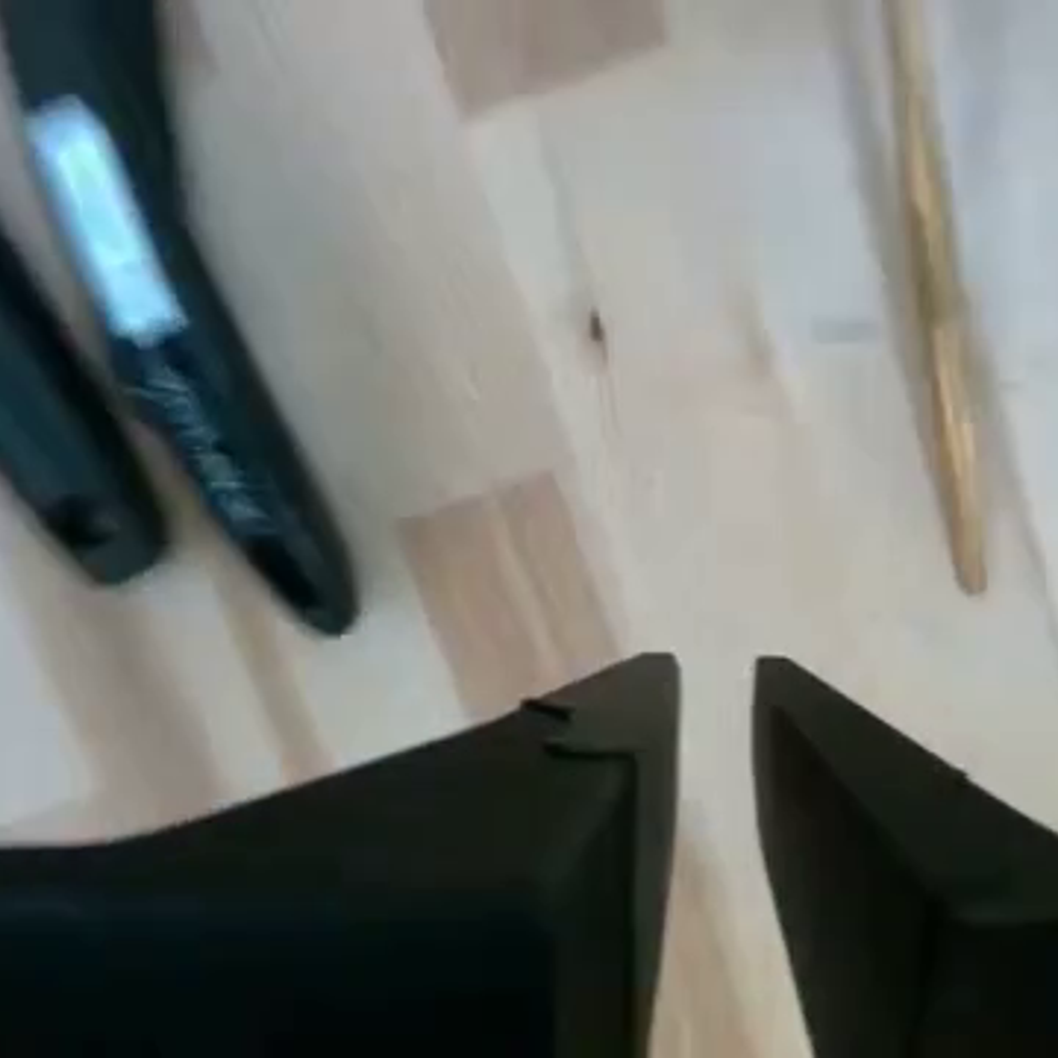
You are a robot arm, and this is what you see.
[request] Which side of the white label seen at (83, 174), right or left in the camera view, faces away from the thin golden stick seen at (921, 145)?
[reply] left
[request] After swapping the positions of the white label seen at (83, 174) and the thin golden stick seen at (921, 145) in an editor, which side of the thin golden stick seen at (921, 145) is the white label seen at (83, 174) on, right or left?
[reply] right
